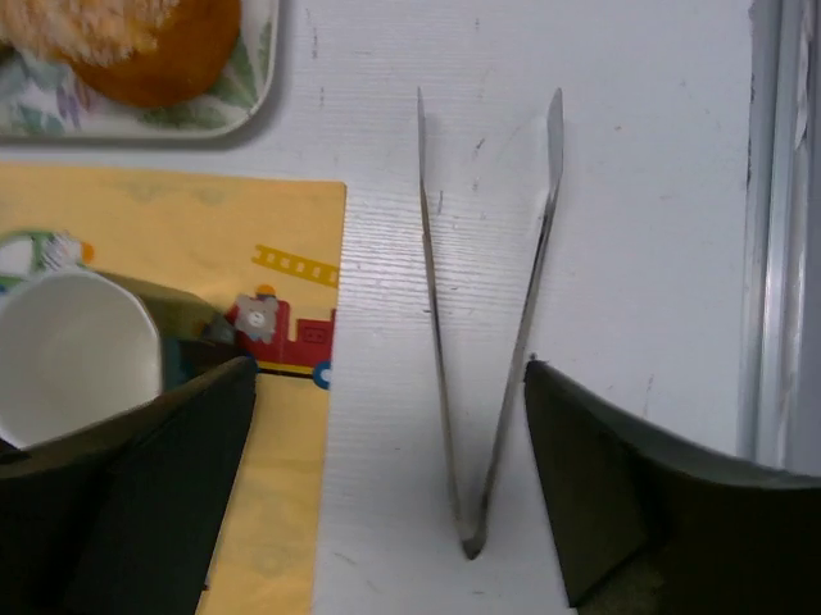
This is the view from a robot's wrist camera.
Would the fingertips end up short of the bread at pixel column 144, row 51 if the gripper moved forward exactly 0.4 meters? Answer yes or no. no
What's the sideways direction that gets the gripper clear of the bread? right
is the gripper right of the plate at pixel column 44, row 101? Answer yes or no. yes
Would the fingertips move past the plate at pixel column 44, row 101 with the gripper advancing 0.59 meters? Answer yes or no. yes
